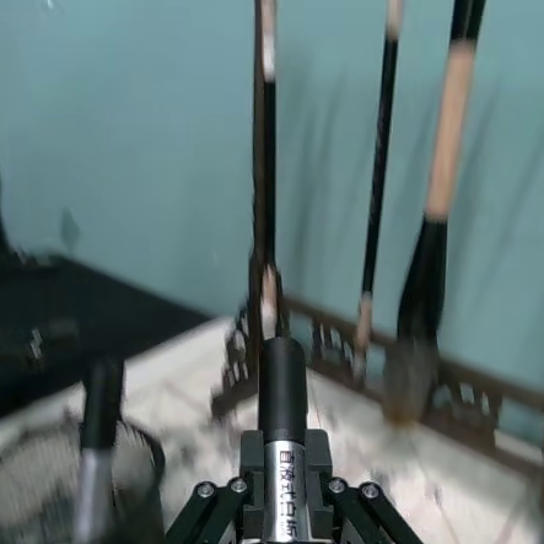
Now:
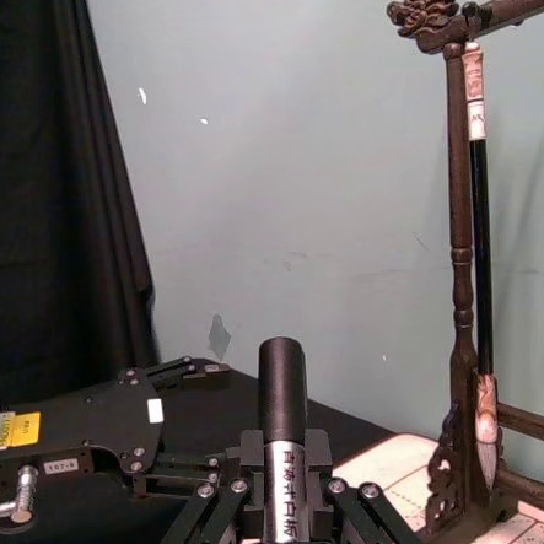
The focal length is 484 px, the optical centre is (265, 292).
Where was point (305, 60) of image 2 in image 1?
out of view
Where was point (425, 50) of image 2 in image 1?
out of view
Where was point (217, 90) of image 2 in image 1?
out of view
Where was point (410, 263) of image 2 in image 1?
[235, 170]
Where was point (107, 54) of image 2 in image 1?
out of view
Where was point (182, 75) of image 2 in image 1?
out of view
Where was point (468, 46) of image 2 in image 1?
out of view
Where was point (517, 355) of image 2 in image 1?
[314, 254]
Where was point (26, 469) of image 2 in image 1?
out of view
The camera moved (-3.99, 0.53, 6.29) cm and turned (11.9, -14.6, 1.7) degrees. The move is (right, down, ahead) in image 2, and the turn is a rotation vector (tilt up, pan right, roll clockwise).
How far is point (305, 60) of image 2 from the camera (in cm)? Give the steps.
Same point in image 1: out of view, so can't triangulate
Depth by eye: about 51.7 cm
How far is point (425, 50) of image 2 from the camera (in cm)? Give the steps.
Same point in image 1: out of view, so can't triangulate
Depth by eye: about 29.8 cm
